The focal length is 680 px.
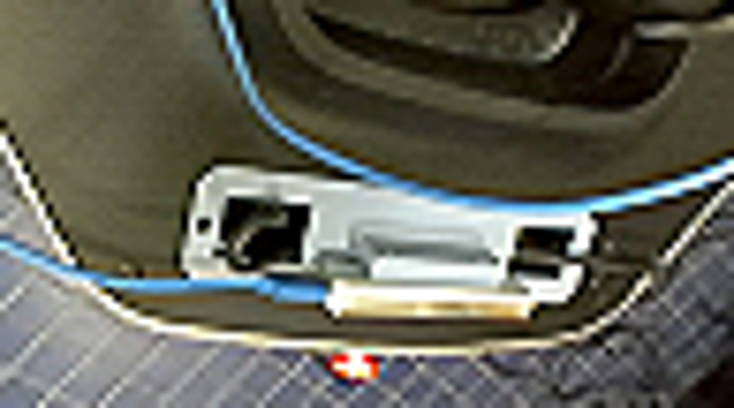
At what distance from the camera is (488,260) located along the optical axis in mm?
327

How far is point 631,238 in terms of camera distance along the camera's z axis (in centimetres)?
39.6

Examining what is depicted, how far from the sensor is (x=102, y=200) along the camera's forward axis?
267 mm

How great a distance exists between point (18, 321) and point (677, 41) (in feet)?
1.900

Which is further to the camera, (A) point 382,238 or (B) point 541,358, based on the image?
(B) point 541,358

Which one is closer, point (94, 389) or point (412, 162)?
point (412, 162)

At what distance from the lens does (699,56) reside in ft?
1.208

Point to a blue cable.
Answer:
[245, 290]

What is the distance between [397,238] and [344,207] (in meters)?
0.031

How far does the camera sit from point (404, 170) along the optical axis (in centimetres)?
32.0

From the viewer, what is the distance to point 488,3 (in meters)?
0.361

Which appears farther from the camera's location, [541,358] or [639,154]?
[541,358]

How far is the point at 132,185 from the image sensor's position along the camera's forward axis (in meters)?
0.270

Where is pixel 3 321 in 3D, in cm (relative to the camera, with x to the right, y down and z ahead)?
(-33.9, 11.0, 60.3)

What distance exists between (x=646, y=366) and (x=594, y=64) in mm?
803

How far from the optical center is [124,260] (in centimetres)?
27.7

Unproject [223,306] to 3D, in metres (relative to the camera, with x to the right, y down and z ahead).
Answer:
(-0.064, 0.045, 0.294)

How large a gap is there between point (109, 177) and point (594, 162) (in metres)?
0.245
